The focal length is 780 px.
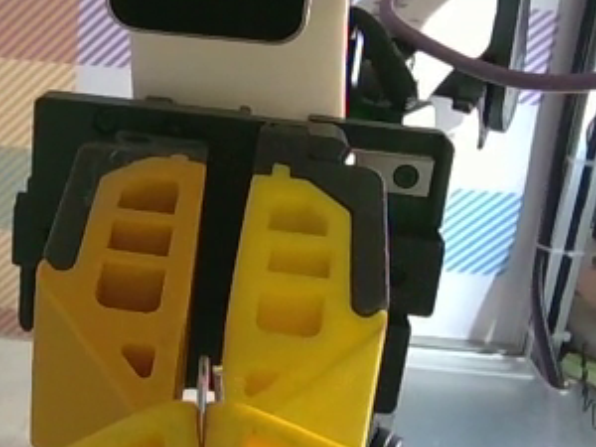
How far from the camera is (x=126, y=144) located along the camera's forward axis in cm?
16.1

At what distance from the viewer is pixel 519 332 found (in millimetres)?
834

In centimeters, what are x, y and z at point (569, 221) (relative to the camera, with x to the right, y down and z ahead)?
(25.0, -0.4, 76.8)

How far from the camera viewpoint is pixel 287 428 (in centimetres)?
8.6

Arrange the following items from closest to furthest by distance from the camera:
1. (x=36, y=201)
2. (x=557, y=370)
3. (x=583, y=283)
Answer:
(x=36, y=201)
(x=557, y=370)
(x=583, y=283)

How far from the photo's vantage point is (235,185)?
0.171m

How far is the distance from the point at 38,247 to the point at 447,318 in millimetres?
691

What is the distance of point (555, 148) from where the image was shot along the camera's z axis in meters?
0.765

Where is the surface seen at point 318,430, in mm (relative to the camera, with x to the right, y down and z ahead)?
(3, 30, 118)

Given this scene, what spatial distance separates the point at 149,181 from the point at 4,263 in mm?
694

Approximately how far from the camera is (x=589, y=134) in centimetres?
73.5

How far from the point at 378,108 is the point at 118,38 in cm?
46.4

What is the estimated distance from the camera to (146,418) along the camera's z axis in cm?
8.6

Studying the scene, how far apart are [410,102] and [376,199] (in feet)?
0.578

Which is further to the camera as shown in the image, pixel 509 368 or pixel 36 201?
pixel 509 368

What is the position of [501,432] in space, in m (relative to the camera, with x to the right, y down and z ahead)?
(0.168, 0.173, 0.698)

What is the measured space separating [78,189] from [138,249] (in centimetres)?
1.7

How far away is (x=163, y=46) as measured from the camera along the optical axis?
0.576 ft

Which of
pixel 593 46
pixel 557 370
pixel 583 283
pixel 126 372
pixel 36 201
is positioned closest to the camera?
pixel 126 372

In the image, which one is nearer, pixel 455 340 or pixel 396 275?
pixel 396 275

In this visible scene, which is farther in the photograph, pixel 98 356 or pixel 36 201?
pixel 36 201

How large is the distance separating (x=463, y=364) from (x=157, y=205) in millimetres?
690

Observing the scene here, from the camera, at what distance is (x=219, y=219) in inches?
6.81
